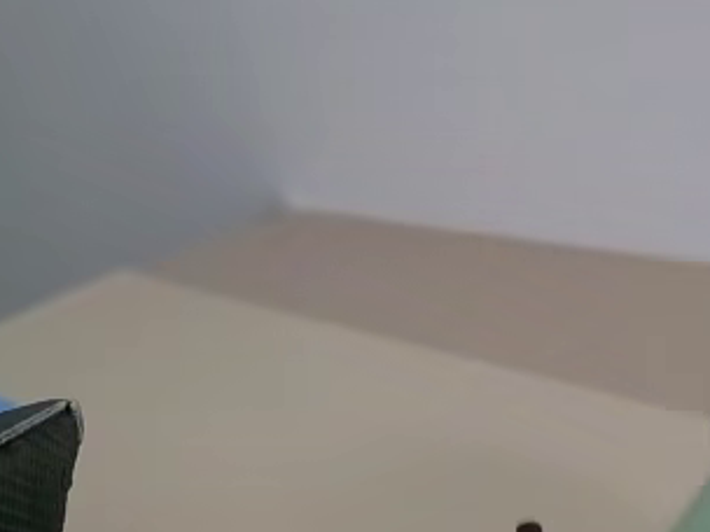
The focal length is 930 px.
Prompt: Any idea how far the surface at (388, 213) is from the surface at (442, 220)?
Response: ~0.055 meters

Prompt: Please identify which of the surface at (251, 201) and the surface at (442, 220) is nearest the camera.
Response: the surface at (442, 220)

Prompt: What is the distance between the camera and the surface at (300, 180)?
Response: ~0.885 meters

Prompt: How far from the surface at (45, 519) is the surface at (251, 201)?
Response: ~0.853 meters

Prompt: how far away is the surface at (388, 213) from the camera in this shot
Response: ~0.836 meters

